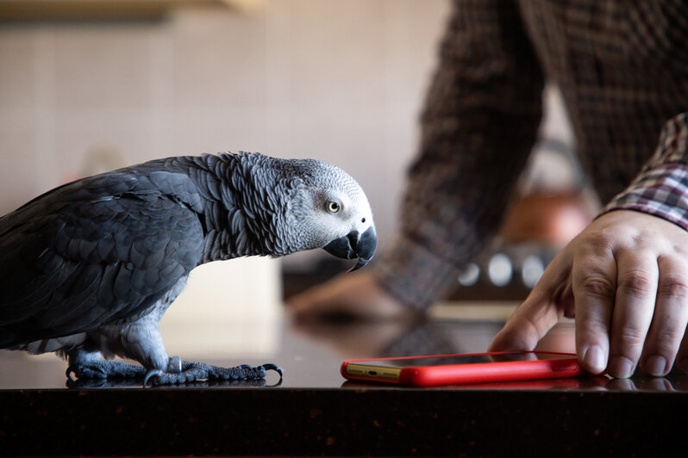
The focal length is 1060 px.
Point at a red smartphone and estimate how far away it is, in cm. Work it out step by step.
Position in the image: (463, 368)
Opposite edges: (340, 370), (578, 365)
Apparent size = √((578 - 340)² + (370 - 365)²) = 238 px
Physical size ≈ 13.2 cm
Distance from the camera = focal length × physical size / apparent size = 1060 × 13.2 / 238 = 58.8 cm
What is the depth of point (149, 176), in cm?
61.0
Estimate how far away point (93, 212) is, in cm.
58.3
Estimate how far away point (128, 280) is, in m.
0.585
